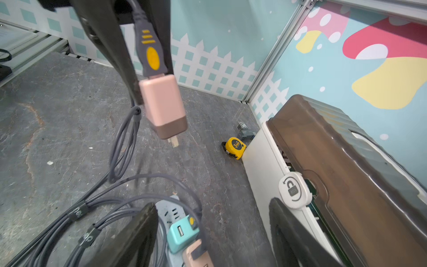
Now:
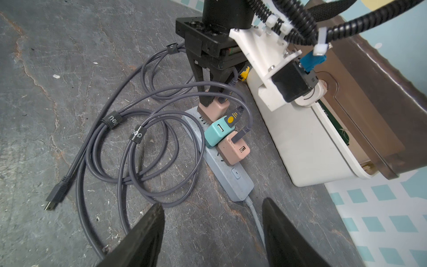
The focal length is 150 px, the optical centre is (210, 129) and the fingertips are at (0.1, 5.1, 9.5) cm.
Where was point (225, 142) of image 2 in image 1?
[185, 255]
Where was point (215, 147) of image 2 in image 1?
[179, 254]
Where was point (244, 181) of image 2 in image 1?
out of view
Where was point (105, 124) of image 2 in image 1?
[68, 216]
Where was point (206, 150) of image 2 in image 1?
[168, 256]
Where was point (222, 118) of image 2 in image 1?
[184, 218]
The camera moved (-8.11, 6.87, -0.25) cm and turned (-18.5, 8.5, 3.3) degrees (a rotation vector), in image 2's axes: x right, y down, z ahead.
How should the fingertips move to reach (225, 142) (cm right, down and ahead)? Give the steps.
Same point in image 1: (185, 255)
Lens distortion: small
With the camera's turn undone = (185, 255) rotated by (18.5, -8.5, -3.3) degrees = (173, 192)
Shift in x = 173 - 225 = -52 px
Pixels from centre = 173 - 210 = -37 px
Depth = (focal length * move right - pixels from centre * move ahead) / shift = (150 * (-8.11) - (-37) * (-0.25)) / (-52) = (-1216.5 - 9.25) / (-52) = -1225.75 / (-52) = 23.6 cm
Right of the camera = (x - centre x) * depth / focal length = (225 - 210) * 23.6 / 150 = 2.4 cm
Down from the camera = (y - centre y) * depth / focal length = (142 - 129) * 23.6 / 150 = 2.0 cm
From the fingertips = (right, down, depth) - fingertips = (2.4, 2.0, 23.6) - (0.1, 5.1, 9.5) = (2.3, -3.1, 14.1) cm
Between the fingers? no
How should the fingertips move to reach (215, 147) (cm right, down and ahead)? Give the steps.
Same point in image 1: (179, 254)
Lens distortion: small
With the camera's turn undone = (179, 254) rotated by (18.5, -8.5, -3.3) degrees = (168, 192)
Shift in x = 168 - 215 = -47 px
Pixels from centre = 168 - 210 = -42 px
Depth = (focal length * move right - pixels from centre * move ahead) / shift = (150 * (-8.11) - (-42) * (-0.25)) / (-47) = (-1216.5 - 10.5) / (-47) = -1227 / (-47) = 26.1 cm
Right of the camera ≈ 0.8 cm
Down from the camera ≈ 2.9 cm
From the fingertips = (right, down, depth) - fingertips = (0.8, 2.9, 26.1) - (0.1, 5.1, 9.5) = (0.7, -2.2, 16.6) cm
Between the fingers? no
